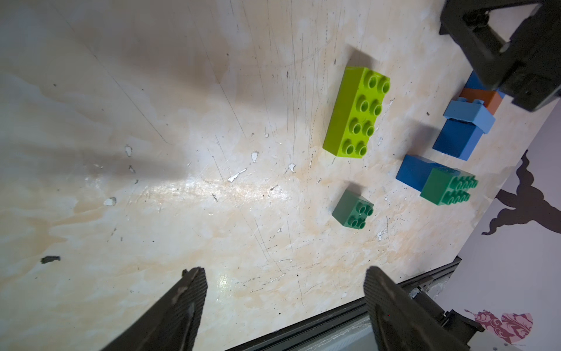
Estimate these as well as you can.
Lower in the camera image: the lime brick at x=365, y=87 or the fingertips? The fingertips are lower in the camera image.
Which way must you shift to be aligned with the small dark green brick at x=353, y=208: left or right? For the small dark green brick at x=353, y=208, it's right.
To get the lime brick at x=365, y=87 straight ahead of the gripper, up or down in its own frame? To aim directly at the lime brick at x=365, y=87, the end effector must shift, in its own frame, up.
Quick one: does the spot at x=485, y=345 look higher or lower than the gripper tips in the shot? In the shot, the spot at x=485, y=345 appears lower than the gripper tips.
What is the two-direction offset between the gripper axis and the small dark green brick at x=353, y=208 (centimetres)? In the gripper's frame, pointing the fingers straight at the small dark green brick at x=353, y=208 calls for a shift of 7.3 centimetres to the right and 3.7 centimetres down.
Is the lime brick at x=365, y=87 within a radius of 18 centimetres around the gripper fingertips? Yes.
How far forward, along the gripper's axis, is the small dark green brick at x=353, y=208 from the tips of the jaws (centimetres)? That'd be 9.9 centimetres.
